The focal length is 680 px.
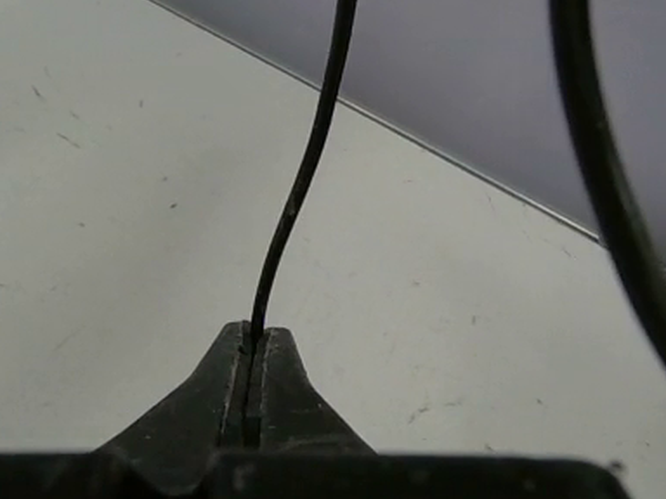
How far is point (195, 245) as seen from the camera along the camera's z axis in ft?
1.11

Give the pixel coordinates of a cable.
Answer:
(323,104)

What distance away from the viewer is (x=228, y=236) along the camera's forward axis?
354 mm

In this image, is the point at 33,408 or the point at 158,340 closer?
the point at 33,408

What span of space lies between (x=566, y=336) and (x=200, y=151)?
0.24 m

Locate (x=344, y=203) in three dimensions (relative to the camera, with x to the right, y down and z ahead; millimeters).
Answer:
(6, -28, 415)

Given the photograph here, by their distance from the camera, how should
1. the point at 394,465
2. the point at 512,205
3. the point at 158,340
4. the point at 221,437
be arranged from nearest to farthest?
the point at 394,465 < the point at 221,437 < the point at 158,340 < the point at 512,205

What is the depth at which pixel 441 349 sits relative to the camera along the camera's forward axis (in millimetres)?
354

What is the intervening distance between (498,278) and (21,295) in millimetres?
272

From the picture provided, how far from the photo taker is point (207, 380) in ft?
0.35

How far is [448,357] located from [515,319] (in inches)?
2.62

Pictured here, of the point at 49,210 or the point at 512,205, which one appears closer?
the point at 49,210

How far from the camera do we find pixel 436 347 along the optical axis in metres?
0.35

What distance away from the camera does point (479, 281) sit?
0.41 metres

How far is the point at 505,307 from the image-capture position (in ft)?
1.32

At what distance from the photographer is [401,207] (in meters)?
0.44

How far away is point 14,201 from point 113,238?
1.94 inches

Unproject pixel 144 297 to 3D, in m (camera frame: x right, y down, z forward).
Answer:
(-0.085, 0.022, 0.303)
